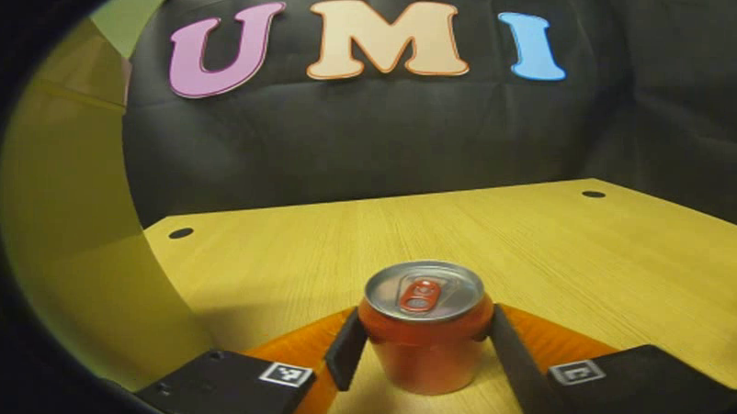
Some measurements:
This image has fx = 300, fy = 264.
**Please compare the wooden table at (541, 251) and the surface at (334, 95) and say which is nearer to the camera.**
The wooden table at (541, 251)

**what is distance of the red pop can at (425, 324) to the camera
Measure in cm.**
10.9 cm

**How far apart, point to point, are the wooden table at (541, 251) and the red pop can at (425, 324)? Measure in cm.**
26.0 cm

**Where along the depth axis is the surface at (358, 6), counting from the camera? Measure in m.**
0.530 m

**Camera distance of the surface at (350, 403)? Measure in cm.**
13.9 cm

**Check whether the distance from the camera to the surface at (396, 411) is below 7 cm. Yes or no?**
No

